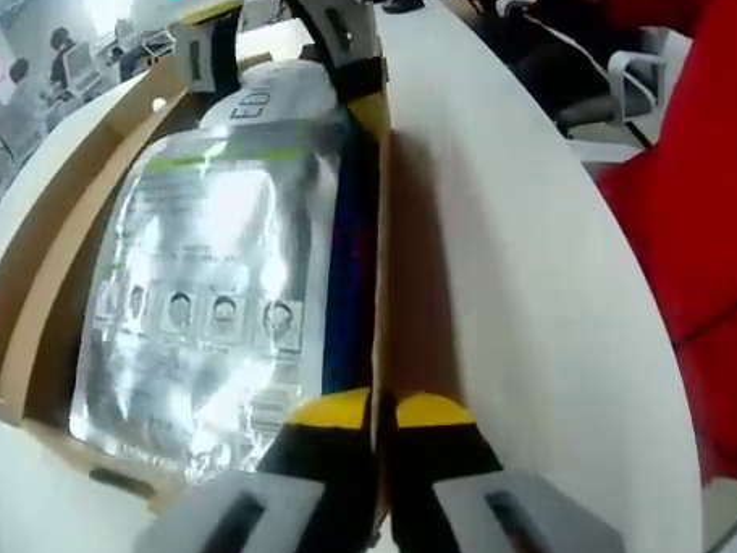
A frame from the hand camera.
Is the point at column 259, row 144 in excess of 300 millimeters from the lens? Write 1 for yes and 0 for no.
0
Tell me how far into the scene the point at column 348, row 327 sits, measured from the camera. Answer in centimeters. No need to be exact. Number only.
14
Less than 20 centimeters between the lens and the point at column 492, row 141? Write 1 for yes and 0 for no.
0
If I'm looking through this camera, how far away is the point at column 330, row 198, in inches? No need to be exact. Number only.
6
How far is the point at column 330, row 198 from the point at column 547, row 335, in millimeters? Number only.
140
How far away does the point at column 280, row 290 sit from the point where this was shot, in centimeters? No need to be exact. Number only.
13
